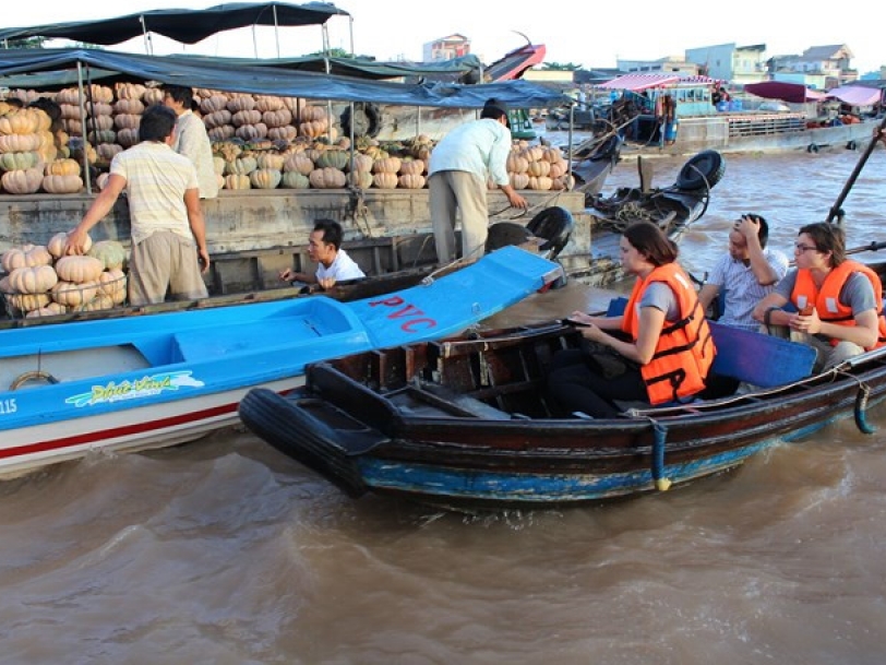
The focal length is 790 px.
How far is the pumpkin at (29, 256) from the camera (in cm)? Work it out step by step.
Edges: (1, 262), (49, 253)
Physical size ≈ 36.6 cm
Apparent size = √((49 − 1)² + (262 − 253)²) = 49 px
Distance from the camera = focal length × physical size / apparent size = 790 × 36.6 / 49 = 590.1 cm
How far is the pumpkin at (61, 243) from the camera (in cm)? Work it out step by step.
Edges: (47, 248), (92, 240)
Physical size ≈ 34.4 cm
Apparent size = √((92 − 47)² + (248 − 240)²) = 46 px
Distance from the camera = focal length × physical size / apparent size = 790 × 34.4 / 46 = 590.8 cm
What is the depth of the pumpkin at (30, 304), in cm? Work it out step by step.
Edges: (7, 302), (50, 301)
Physical size ≈ 31.7 cm
Apparent size = √((50 − 7)² + (302 − 301)²) = 43 px
Distance from the camera = focal length × physical size / apparent size = 790 × 31.7 / 43 = 582.4 cm
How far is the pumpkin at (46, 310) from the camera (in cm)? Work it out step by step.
Edges: (25, 314), (67, 308)
Physical size ≈ 30.7 cm
Apparent size = √((67 − 25)² + (314 − 308)²) = 42 px
Distance from the camera = focal length × physical size / apparent size = 790 × 30.7 / 42 = 577.5 cm
